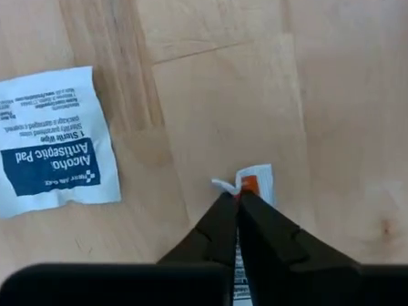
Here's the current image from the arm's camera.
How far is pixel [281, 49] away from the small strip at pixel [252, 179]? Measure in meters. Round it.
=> About 0.05 m
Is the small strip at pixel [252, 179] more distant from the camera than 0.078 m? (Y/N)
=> Y
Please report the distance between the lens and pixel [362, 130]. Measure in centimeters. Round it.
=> About 10 cm
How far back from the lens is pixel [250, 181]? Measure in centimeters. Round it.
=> About 11 cm
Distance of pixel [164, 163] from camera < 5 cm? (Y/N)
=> N
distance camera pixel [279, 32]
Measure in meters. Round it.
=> About 0.10 m
